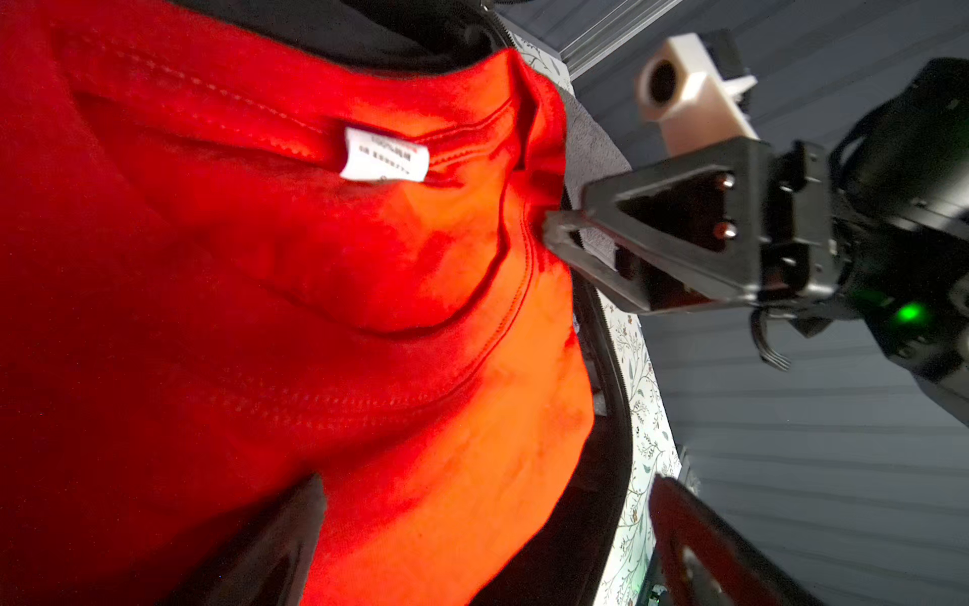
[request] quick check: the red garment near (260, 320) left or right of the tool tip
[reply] left
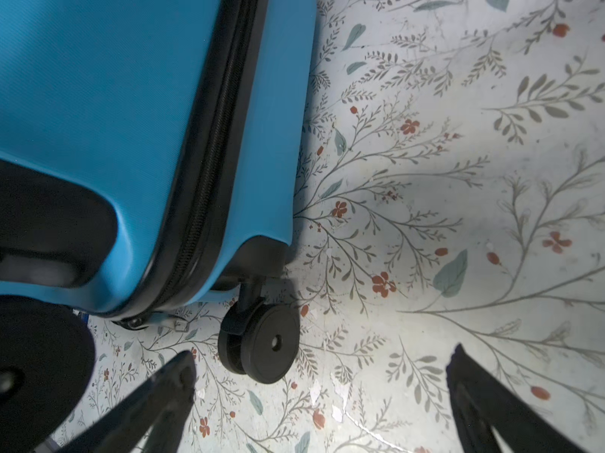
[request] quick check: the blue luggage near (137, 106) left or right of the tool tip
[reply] left
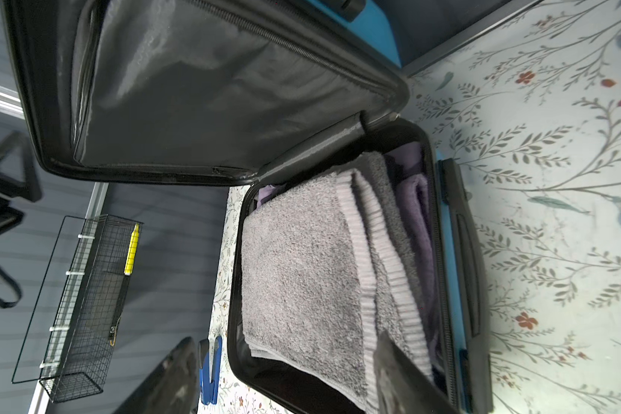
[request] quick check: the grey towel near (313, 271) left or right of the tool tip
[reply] right
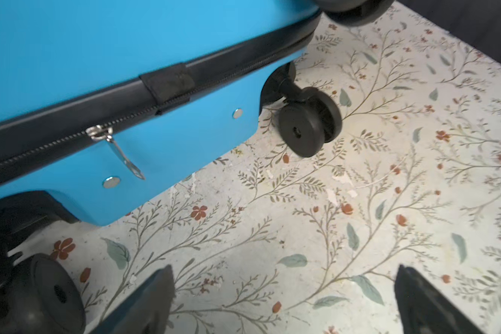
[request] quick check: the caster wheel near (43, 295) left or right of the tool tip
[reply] left
